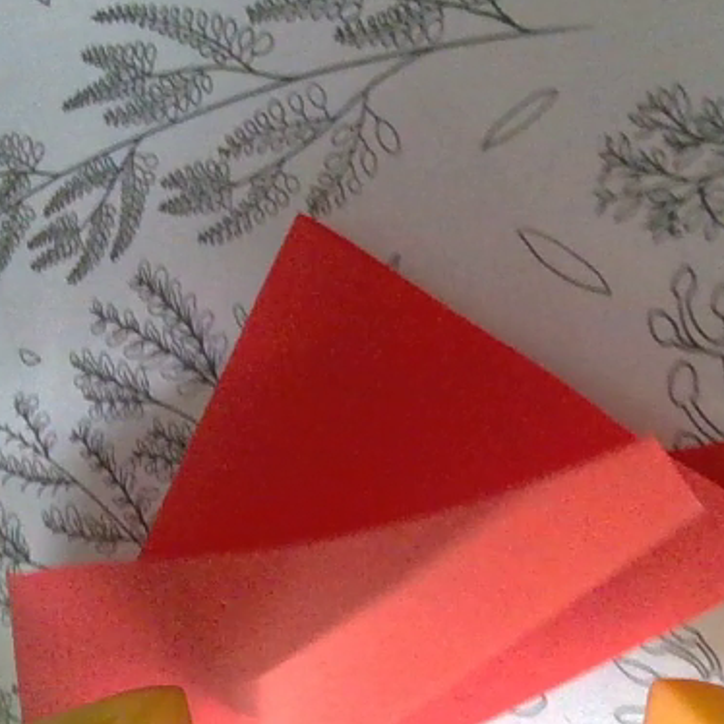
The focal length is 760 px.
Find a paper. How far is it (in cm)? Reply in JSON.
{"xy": [405, 531], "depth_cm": 10.9}
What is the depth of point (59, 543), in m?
0.134
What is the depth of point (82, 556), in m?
0.133
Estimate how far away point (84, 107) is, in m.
0.114
